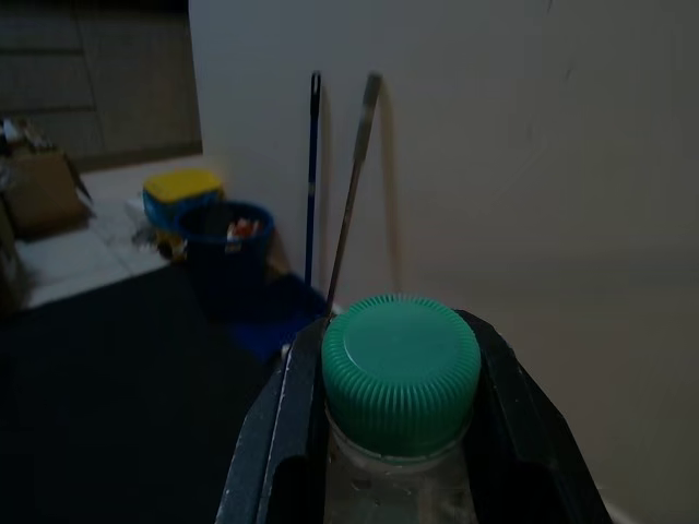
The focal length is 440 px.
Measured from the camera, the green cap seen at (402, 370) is 7.0 cm away.
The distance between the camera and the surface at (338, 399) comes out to 7.3 cm.
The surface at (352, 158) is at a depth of 106.0 cm.
